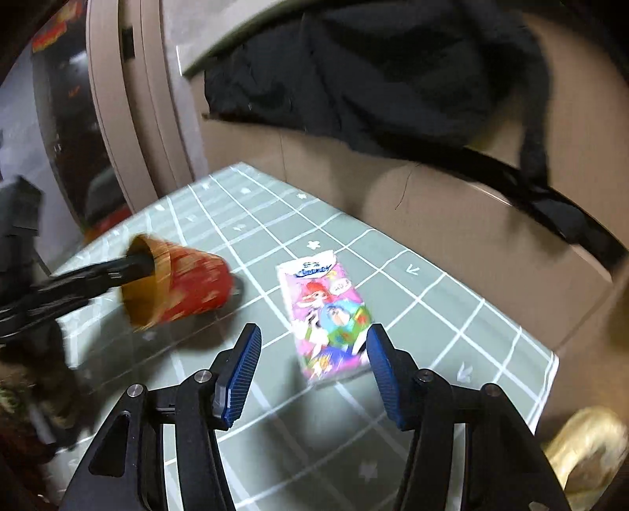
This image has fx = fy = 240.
(1) If the image were flipped top to bottom before planning, on which side, right or left, would the cup at 181,287 appear?
Solution: left
(2) If the picture were reflected across its vertical centre line, is the pink cartoon tissue pack at 328,315 then to the right or left of the cup at 181,287?
Solution: left
